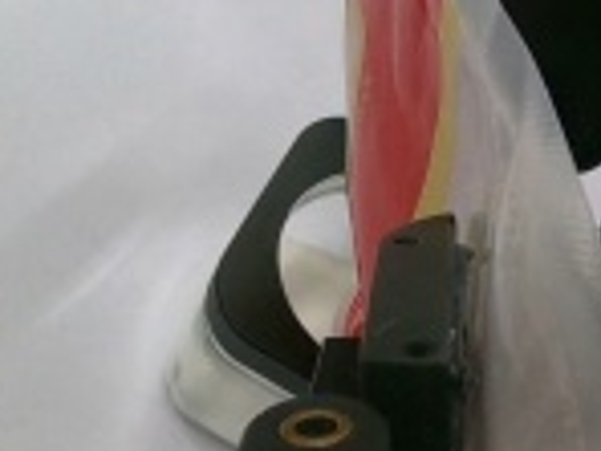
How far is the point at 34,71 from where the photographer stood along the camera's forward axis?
0.314 metres

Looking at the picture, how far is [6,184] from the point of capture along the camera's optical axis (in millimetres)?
294

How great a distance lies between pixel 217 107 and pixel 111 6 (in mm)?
52

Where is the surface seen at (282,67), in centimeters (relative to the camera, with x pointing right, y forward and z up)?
(-0.5, 34.3, 5.9)

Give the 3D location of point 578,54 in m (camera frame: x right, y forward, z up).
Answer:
(0.068, 0.211, 0.042)

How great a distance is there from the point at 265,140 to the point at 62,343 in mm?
102

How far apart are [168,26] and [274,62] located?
0.130ft

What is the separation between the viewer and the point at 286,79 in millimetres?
341

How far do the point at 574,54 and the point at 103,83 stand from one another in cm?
17.1

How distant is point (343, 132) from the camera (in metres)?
0.237

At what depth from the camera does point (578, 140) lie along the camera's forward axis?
0.745 ft

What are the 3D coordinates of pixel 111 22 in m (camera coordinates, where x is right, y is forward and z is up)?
(-0.064, 0.330, 0.071)

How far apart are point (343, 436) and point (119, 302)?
22.1 centimetres

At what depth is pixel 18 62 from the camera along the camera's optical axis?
313 mm

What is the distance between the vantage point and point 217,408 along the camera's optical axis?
10.23 inches

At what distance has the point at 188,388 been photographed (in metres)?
0.262

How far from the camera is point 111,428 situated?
27.1cm
